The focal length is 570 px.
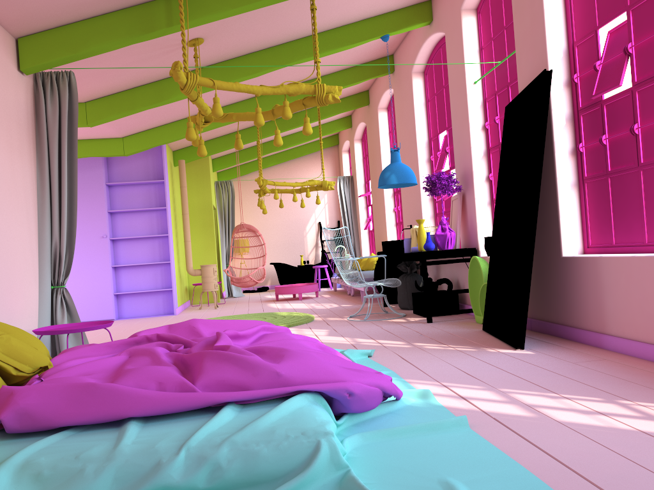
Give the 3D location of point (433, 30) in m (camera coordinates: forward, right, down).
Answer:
(7.49, 1.41, -2.93)

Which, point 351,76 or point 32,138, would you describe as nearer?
point 32,138

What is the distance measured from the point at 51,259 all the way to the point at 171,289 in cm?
483

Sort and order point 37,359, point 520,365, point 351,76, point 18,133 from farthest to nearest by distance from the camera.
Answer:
point 351,76 → point 18,133 → point 520,365 → point 37,359

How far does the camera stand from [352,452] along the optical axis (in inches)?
97.6

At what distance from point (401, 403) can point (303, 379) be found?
2.55 ft

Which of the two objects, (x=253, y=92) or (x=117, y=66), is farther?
(x=117, y=66)

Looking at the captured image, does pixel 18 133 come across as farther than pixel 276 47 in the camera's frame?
No

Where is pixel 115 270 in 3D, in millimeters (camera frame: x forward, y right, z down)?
(9863, -3676, 325)

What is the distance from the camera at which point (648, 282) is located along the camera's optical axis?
3.78 meters

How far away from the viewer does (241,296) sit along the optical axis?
13290 mm

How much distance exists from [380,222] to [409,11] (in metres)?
4.68

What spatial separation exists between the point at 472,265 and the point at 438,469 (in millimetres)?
4242

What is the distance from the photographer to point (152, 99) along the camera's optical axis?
701cm

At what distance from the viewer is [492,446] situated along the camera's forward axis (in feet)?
7.93

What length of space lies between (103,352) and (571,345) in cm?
347

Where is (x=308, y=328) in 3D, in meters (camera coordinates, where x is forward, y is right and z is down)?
(6.72, -0.22, 0.92)

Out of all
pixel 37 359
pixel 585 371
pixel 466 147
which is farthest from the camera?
pixel 466 147

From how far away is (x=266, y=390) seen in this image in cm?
250

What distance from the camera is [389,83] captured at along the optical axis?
9905mm

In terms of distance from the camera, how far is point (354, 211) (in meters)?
13.8

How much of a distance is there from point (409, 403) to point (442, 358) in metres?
1.27

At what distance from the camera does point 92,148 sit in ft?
29.0
